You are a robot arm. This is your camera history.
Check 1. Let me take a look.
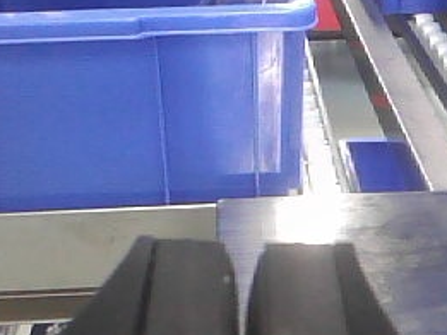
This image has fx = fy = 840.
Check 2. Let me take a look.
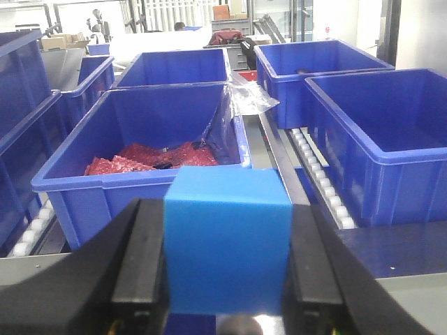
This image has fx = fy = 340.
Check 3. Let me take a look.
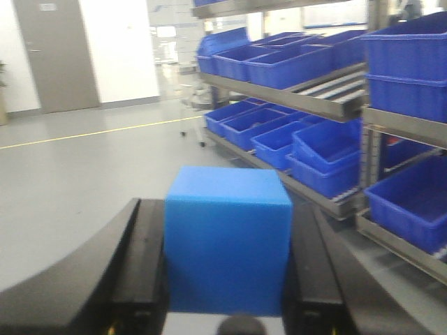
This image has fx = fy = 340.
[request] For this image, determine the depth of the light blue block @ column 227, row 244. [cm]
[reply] 9.3 cm
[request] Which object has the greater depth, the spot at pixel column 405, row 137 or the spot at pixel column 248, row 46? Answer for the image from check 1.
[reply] the spot at pixel column 405, row 137
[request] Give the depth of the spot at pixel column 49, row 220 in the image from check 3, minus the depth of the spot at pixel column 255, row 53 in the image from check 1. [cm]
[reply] 165.3 cm
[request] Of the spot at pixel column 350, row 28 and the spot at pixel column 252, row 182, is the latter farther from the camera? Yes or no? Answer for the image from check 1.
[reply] no
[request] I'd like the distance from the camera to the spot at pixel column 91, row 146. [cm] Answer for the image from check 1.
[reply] 59.3 cm
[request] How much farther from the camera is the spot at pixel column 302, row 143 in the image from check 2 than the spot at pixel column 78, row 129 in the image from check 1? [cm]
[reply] 36.7 cm
